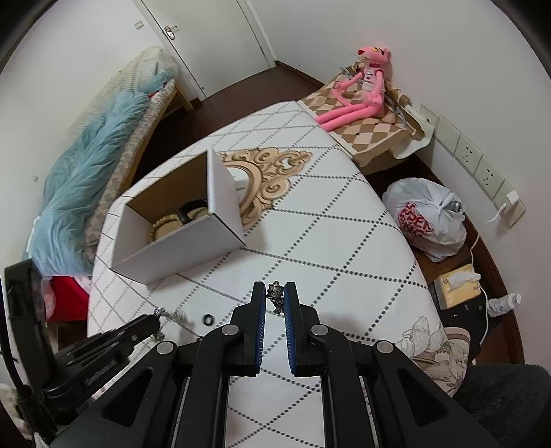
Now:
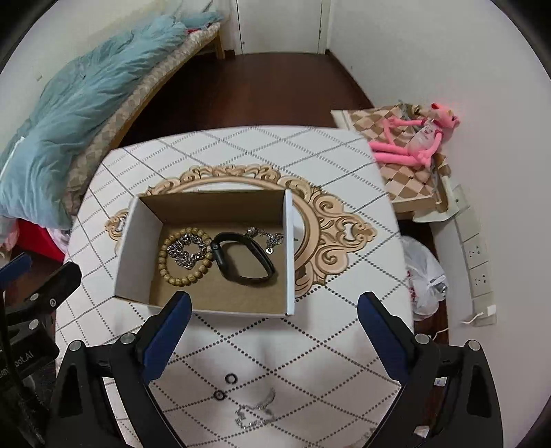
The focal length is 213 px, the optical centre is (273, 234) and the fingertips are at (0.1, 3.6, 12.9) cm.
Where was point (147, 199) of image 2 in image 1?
[131, 203]
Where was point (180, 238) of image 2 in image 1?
[161, 225]
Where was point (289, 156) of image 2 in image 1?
[232, 141]
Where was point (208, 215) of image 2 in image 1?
[173, 199]
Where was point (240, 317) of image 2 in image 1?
[209, 261]
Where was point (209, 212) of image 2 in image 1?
[173, 195]
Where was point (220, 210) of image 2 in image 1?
[178, 189]
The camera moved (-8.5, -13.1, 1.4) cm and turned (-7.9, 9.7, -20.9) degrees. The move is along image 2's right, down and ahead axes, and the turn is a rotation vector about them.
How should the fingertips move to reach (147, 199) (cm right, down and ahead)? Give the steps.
Same point in image 1: (131, 203)
Lens distortion: too large to triangulate
Estimated depth ≈ 21.6 cm
Right of the camera ≈ -14.8 cm
Down from the camera ≈ -4.1 cm
From the fingertips = (right, down, depth) - fingertips = (-14.8, -4.1, 21.6) - (0.1, 3.6, 12.9) = (-14.9, -7.7, 8.7) cm
If I closed now, would that point be between the fingertips? no
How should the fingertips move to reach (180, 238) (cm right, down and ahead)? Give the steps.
Same point in image 1: (161, 225)
Lens distortion: too large to triangulate
Estimated depth ≈ 25.5 cm
Right of the camera ≈ -12.0 cm
Down from the camera ≈ 0.6 cm
From the fingertips = (right, down, depth) - fingertips = (-12.0, 0.6, 25.5) - (0.1, 3.6, 12.9) = (-12.1, -3.0, 12.6) cm
If I closed now, would that point be between the fingertips? no
